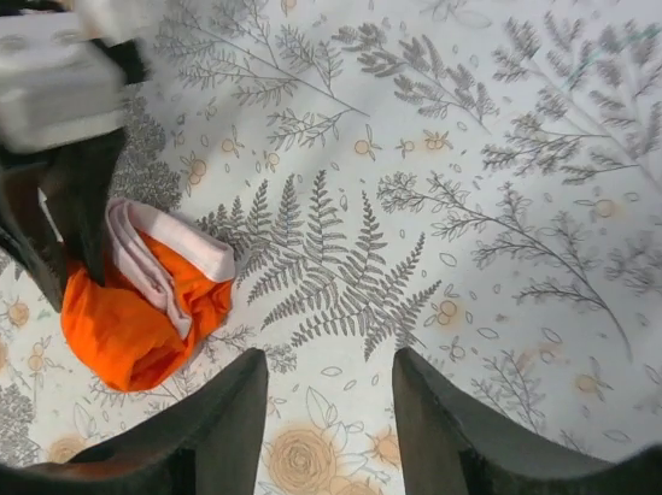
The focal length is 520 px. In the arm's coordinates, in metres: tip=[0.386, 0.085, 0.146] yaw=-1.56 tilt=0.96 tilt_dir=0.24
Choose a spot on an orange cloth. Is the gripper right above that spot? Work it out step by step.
Orange cloth: at (126, 342)
Where the gripper would land: (417, 339)
Offset right in the picture ≈ -0.157 m
Offset up in the picture ≈ 0.000 m
Picture right, in the arm's axes = (cos(yaw), sin(yaw)) = (cos(-1.56), sin(-1.56)) = (0.011, -1.000)
Picture up, in the arm's axes = (-sin(yaw), cos(yaw)) = (1.000, 0.011)
Move = offset right × picture right + offset up × picture up = -0.157 × (0.011, -1.000) + 0.000 × (1.000, 0.011) = (-0.002, 0.157) m
New position = tip + move = (0.386, 0.085) + (-0.002, 0.157) = (0.384, 0.242) m
Distance to move = √((-0.002)² + 0.157²) = 0.157 m
Lined up (within 0.02 m)? 0.157 ≥ 0.02, so no
